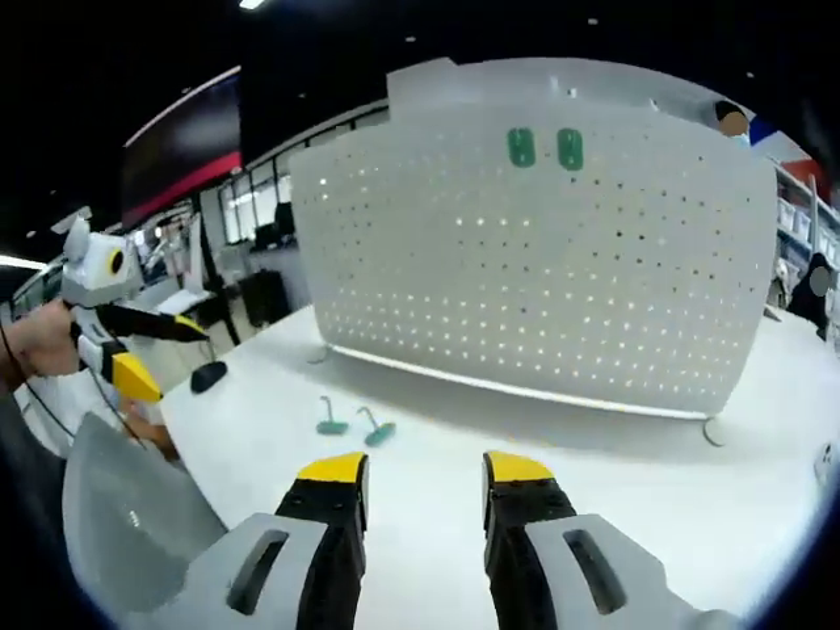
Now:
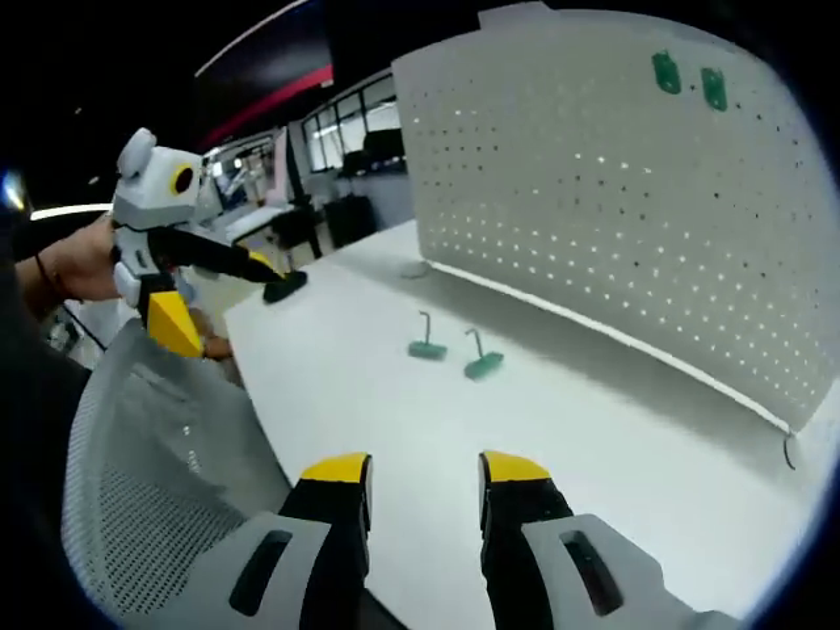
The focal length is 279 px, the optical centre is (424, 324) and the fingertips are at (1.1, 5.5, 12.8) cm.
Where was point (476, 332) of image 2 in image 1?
[367, 409]
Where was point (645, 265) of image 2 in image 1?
[532, 311]
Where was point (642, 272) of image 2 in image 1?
[530, 317]
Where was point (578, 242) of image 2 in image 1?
[467, 301]
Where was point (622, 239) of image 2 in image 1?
[508, 292]
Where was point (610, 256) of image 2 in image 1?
[499, 309]
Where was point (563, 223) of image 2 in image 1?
[451, 286]
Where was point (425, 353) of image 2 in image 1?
[331, 430]
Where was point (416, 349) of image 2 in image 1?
[323, 428]
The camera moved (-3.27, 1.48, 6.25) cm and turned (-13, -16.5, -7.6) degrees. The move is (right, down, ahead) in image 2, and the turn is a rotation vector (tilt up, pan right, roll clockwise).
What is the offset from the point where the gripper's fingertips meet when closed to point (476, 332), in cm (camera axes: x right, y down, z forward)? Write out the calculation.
Match in image 1: (367, 409)
Lens distortion: too large to triangulate
Depth by eye: about 32.0 cm
Right of the camera = (x - centre x) * depth / focal length = (476 - 424) * 32.0 / 279 = 6.0 cm
Down from the camera = (y - centre y) * depth / focal length = (332 - 324) * 32.0 / 279 = 0.9 cm
Offset = (right, down, depth) - fingertips = (6.0, 0.9, 32.0) - (1.1, 5.5, 12.8) = (4.9, -4.6, 19.2) cm
Is that point where the fingertips would close? no
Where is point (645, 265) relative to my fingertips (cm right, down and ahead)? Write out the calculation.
Match in image 1: (532, 311)
Lens distortion: too large to triangulate
Depth by eye: about 22.2 cm
Right of the camera: about 23.3 cm
Down from the camera: about -6.2 cm
Offset = (right, down, depth) - fingertips = (23.3, -6.2, 22.2) - (1.1, 5.5, 12.8) = (22.2, -11.7, 9.4) cm
Is that point where the fingertips would close? no
